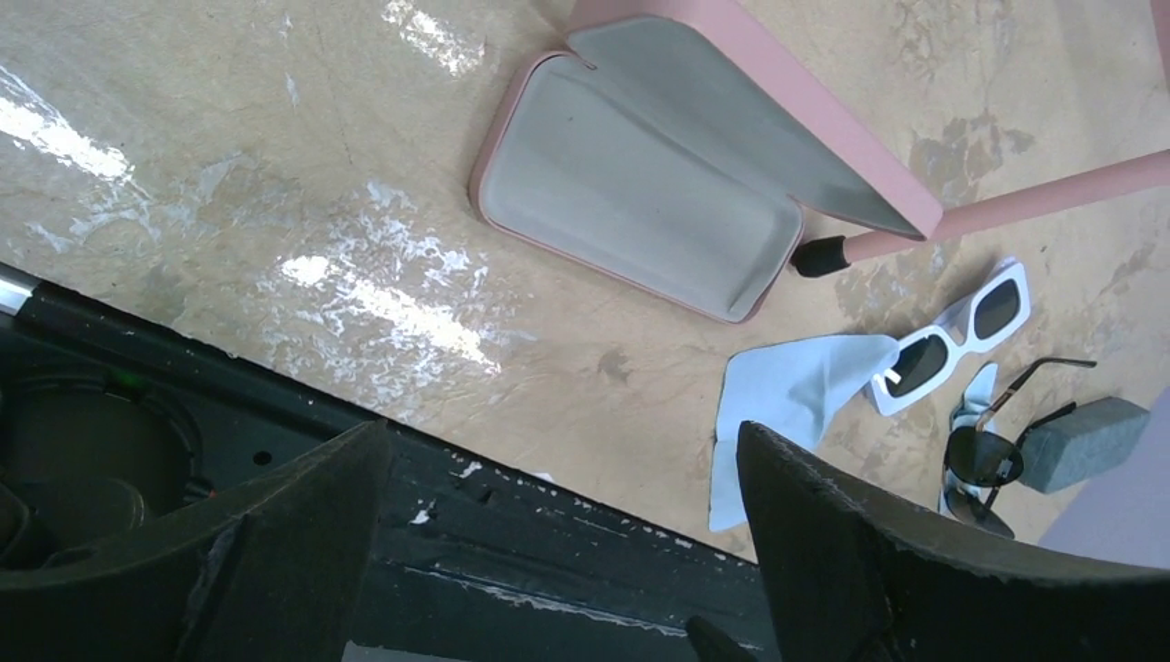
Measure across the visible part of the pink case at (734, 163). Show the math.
Physical span ≈ 17.9 cm
Edges: (517, 74), (918, 239)
Apparent span = sqrt((918 - 517)^2 + (239 - 74)^2) = 434 px
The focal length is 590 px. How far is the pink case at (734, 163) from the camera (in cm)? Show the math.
Distance from the camera = focal length * physical span / apparent span = 590 * 17.9 / 434 = 24.3 cm
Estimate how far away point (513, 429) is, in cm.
28.6
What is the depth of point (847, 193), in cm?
23.5
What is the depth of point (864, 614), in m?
0.082
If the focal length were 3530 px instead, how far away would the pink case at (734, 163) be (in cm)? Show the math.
Distance from the camera = focal length * physical span / apparent span = 3530 * 17.9 / 434 = 145.6 cm
